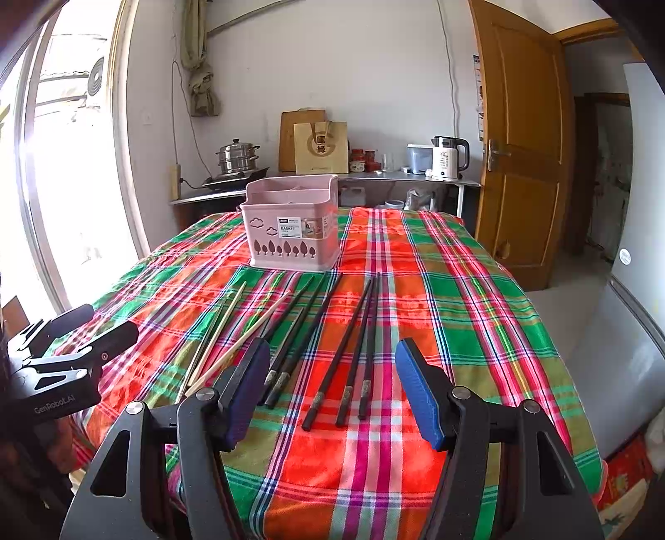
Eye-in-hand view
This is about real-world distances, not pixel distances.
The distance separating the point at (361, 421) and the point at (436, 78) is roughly 190.4 cm.
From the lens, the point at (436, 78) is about 120.5 cm away.
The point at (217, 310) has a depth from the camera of 32.1 cm.
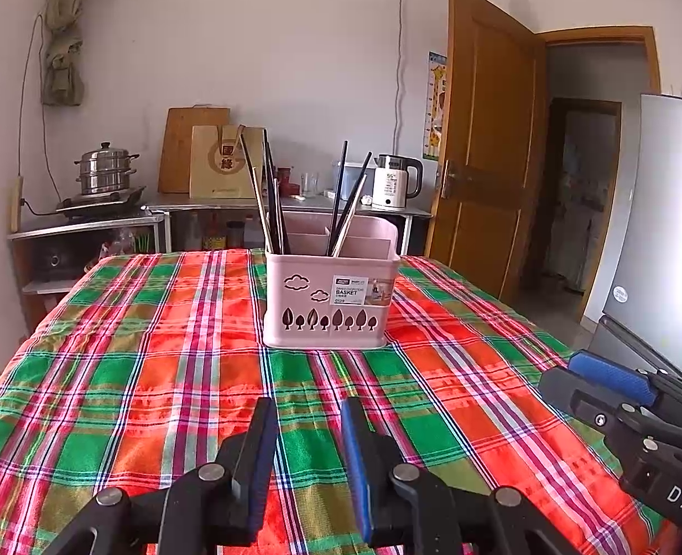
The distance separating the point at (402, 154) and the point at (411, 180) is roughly 48.3 cm.
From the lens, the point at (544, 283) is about 317.3 cm away.
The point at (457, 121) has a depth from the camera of 137.7 cm.
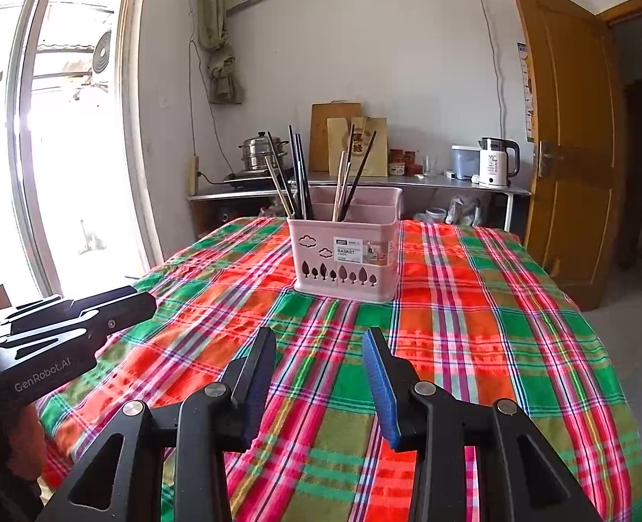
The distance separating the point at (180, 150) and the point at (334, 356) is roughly 154.3 cm.
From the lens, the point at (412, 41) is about 125.4 cm away.
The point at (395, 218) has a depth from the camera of 34.3 cm.
